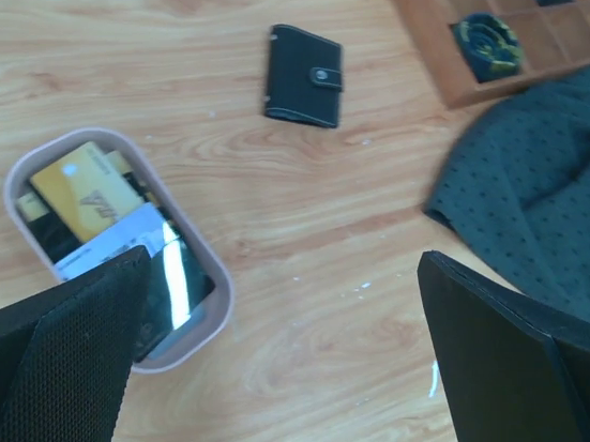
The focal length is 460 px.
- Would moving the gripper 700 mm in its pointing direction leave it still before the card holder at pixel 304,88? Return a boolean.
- False
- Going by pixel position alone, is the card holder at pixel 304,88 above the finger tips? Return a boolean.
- True
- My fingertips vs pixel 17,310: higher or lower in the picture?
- Higher
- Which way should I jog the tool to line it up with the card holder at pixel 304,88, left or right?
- Right
